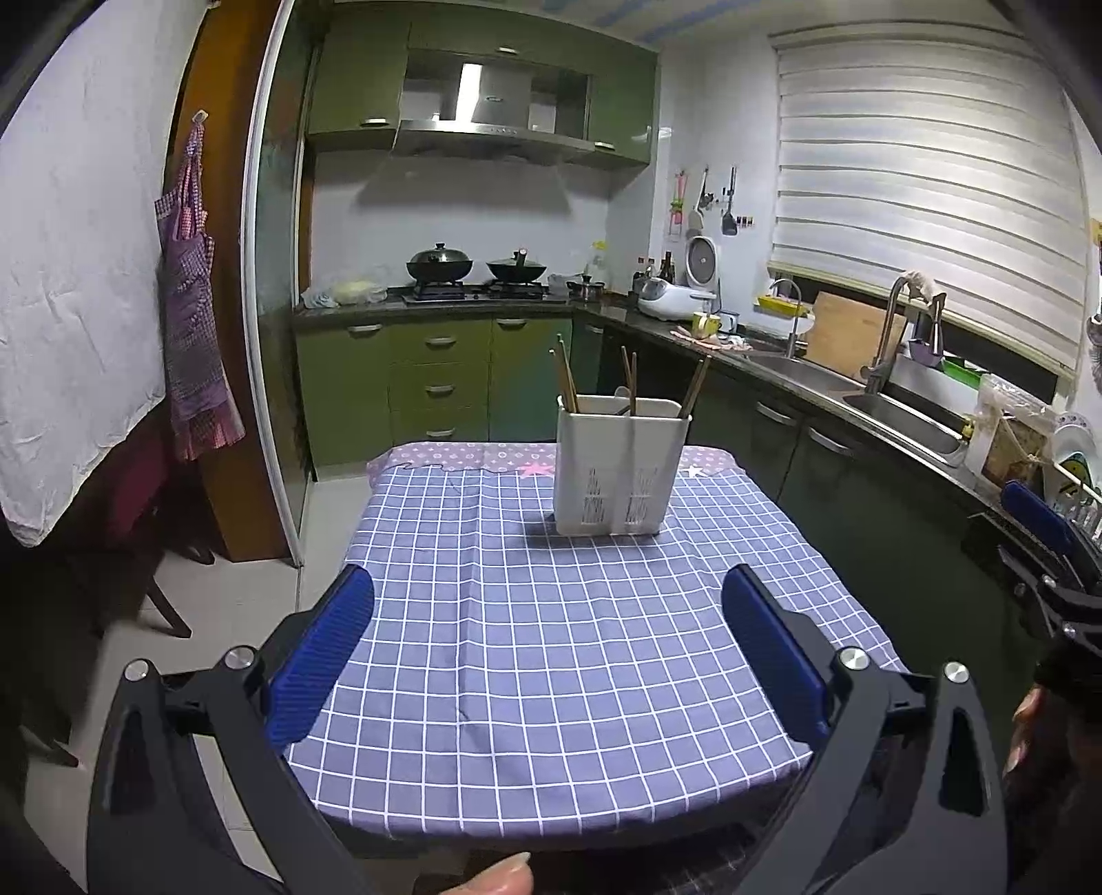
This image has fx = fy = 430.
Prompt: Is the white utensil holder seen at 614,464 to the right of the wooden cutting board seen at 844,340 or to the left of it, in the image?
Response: left

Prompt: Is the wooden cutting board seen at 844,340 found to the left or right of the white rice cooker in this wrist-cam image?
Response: right

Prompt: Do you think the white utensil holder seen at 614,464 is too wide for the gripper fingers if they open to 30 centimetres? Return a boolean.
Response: false

